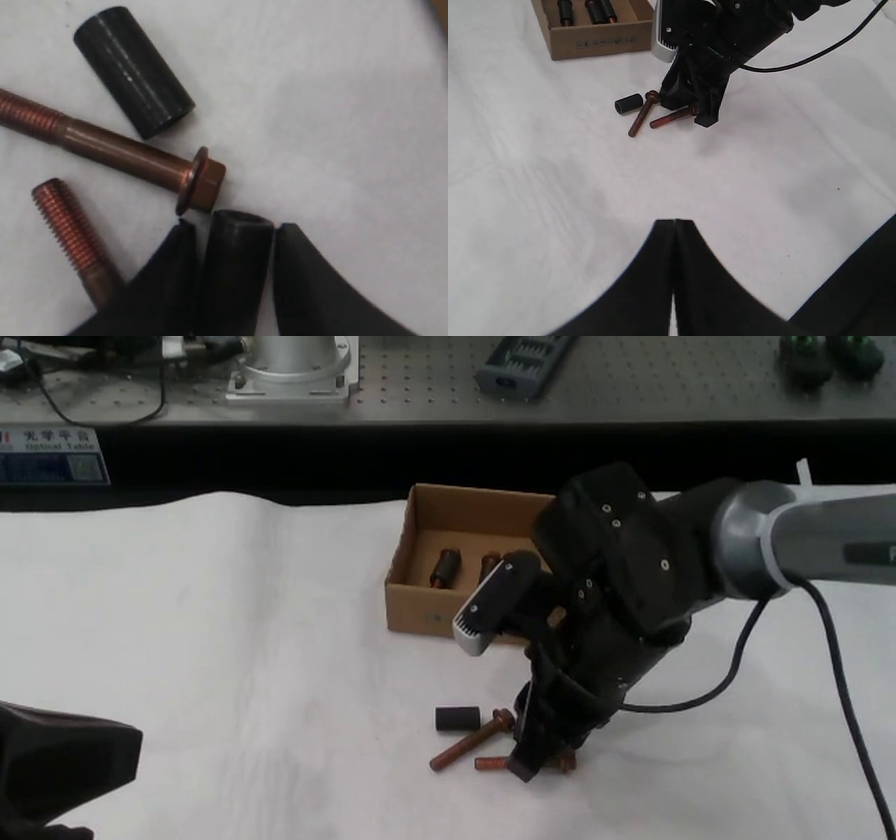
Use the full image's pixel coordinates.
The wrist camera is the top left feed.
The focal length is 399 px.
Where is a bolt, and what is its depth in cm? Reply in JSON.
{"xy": [99, 142], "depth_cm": 10.9}
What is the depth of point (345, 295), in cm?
7.9
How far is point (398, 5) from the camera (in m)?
0.129
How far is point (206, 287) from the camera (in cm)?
10.6
